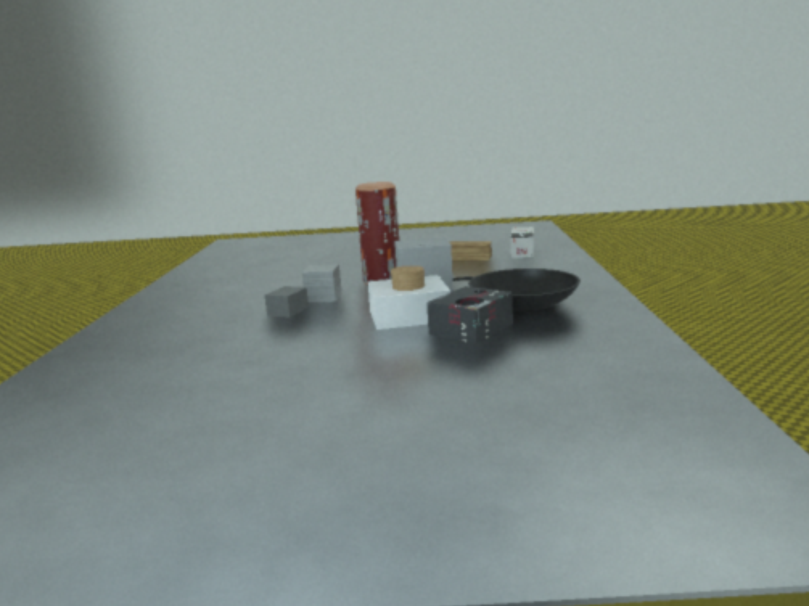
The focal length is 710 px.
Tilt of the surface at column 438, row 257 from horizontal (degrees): 90
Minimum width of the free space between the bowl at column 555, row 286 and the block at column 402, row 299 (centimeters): 3.0
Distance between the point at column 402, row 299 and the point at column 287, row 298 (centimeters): 15.0
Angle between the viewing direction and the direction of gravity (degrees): 74
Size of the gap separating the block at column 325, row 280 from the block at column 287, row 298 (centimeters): 1.8
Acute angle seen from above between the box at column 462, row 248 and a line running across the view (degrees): 15
